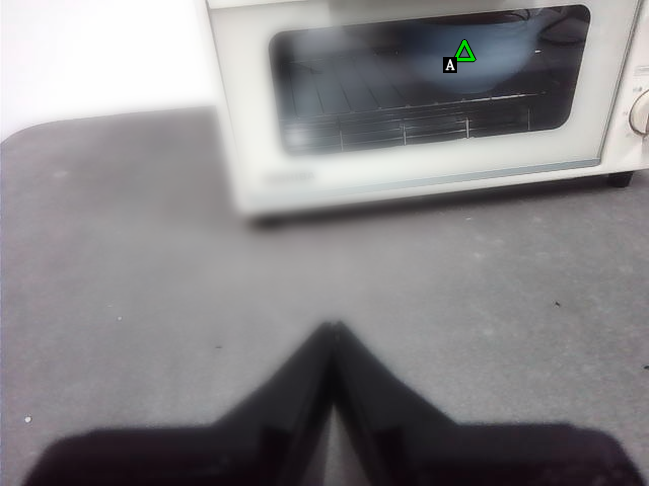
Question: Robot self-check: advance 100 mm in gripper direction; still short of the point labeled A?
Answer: Yes

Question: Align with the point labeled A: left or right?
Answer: right

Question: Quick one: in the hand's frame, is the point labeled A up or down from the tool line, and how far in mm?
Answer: up: 85

